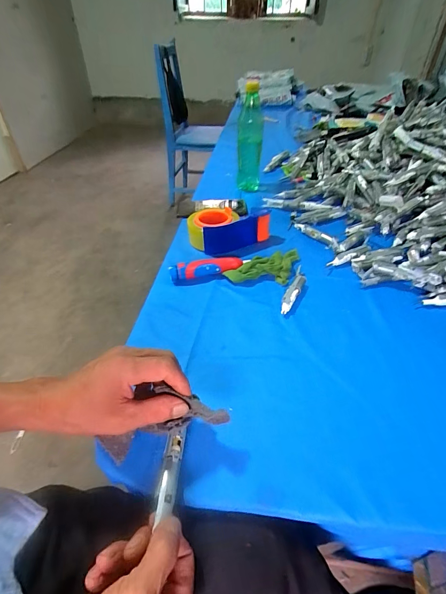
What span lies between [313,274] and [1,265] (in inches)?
65.29

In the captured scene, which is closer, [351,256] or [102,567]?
[102,567]

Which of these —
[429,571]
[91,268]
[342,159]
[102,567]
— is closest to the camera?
[102,567]

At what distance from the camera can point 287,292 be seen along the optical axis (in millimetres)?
519

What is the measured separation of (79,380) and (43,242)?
1803 millimetres

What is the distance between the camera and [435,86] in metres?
1.340

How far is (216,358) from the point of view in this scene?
44.1 cm

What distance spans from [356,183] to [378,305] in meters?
0.363

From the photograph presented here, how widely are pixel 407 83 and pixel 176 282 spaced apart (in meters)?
1.454

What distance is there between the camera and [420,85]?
1349 millimetres

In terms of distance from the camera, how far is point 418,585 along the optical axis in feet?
1.888

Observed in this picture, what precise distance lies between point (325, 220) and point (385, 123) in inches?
13.92

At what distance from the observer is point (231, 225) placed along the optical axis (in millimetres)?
608

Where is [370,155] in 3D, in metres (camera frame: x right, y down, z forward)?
(0.364, -0.350, 0.787)

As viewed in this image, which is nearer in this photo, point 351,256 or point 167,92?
point 351,256

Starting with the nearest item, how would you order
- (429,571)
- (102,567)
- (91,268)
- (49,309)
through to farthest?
(102,567), (429,571), (49,309), (91,268)

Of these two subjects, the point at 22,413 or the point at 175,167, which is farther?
the point at 175,167

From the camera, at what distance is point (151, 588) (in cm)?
22.4

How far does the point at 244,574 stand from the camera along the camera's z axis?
0.939 ft

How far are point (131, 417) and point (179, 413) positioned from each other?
4.6cm

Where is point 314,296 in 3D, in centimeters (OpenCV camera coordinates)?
(15.1, 0.0, 53.0)

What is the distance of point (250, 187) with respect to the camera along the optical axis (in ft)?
2.737

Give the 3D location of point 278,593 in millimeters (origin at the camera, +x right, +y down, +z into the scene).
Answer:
(51, 269, 288)
